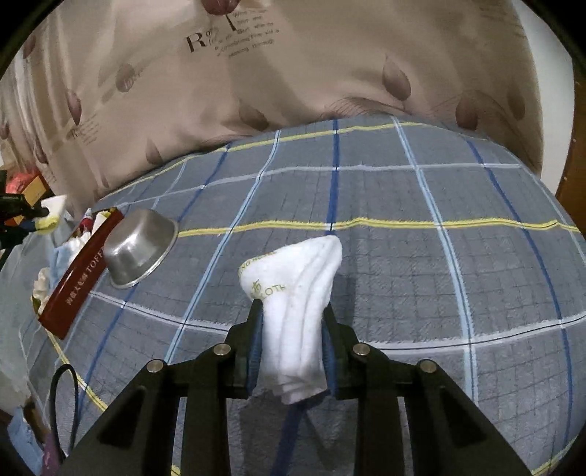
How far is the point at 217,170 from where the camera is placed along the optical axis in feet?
1.180

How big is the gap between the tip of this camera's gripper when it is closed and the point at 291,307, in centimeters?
3.2

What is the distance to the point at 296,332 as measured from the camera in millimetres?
92

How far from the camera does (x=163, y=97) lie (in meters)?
0.350

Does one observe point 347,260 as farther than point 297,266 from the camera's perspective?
Yes

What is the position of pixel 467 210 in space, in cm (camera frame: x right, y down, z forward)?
(17.3, -3.8, 16.9)

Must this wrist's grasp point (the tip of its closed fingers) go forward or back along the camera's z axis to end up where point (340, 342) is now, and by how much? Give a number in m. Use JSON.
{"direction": "back", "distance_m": 0.049}

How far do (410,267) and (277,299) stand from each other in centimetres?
10.6

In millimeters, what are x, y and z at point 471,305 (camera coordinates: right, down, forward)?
(123, 39, 113)

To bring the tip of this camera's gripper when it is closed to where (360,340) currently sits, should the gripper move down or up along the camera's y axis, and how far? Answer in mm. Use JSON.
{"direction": "down", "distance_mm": 18}

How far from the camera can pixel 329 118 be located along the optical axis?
361 mm

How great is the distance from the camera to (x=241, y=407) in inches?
4.24

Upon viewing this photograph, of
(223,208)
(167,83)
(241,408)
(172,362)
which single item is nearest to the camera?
(241,408)

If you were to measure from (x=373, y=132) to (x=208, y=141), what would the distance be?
1.094 feet

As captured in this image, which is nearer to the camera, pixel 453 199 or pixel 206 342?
pixel 206 342

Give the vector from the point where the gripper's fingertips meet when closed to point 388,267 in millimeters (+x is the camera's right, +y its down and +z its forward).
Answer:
(70, -23, 26)

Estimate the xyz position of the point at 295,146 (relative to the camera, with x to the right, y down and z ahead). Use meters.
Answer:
(0.006, -0.166, 0.338)

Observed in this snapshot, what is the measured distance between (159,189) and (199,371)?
0.447 metres

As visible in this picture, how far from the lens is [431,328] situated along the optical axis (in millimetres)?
114

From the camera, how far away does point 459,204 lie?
17.7cm

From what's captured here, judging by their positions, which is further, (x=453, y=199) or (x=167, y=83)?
(x=167, y=83)

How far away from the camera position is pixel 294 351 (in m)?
0.088

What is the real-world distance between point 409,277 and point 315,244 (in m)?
0.079

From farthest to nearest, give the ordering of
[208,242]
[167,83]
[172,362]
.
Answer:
[167,83] → [208,242] → [172,362]

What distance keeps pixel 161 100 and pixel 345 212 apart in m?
0.474

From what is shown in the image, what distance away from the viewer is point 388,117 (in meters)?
0.316

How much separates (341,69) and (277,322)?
0.410 meters
